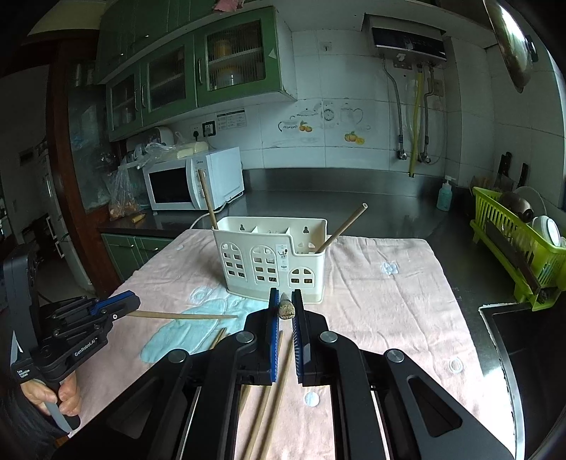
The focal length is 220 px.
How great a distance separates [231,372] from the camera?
6.0 cm

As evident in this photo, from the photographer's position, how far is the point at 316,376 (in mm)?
65

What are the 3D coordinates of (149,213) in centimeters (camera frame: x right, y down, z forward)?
(-72.9, -14.9, 102.7)

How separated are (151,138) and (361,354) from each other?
1388mm

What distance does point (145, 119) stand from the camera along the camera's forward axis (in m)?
0.812

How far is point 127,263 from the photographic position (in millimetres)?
1009

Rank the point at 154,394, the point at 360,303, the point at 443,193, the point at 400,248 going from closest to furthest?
the point at 154,394
the point at 360,303
the point at 400,248
the point at 443,193

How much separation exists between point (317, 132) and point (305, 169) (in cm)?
20.4

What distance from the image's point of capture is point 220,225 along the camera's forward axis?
15.63 inches

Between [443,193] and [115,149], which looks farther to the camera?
[115,149]

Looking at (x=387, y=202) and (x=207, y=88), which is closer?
(x=207, y=88)

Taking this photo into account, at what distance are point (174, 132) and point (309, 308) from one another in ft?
4.162

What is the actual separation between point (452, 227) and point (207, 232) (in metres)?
0.906

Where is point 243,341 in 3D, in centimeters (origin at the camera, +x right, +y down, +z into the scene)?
(-1.4, 3.8, 7.5)

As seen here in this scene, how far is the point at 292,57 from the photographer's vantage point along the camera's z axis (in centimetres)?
75.7

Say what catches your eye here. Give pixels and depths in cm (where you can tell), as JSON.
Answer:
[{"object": "pink towel", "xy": [388, 301], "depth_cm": 36.9}, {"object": "cream utensil holder", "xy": [269, 262], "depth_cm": 36.3}, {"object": "green dish rack", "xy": [513, 240]}, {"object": "wooden chopstick", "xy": [180, 315], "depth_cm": 37.3}, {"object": "dark sink", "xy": [523, 335]}, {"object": "white microwave", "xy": [192, 178], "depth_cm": 84.1}]

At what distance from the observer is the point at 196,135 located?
1.121 meters

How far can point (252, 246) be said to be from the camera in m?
0.355
